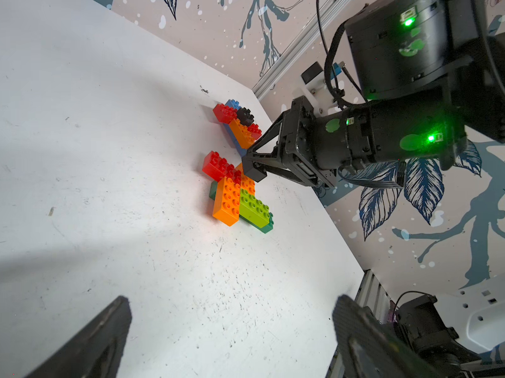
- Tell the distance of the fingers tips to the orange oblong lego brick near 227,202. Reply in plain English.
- The straight-line distance between the gripper tips and the orange oblong lego brick near 227,202 is 19.7cm.
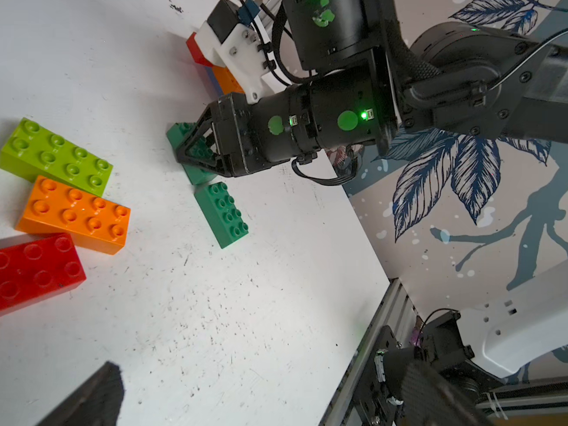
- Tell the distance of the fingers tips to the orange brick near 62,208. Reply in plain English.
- The straight-line distance between the gripper tips and the orange brick near 62,208 is 17.6cm.
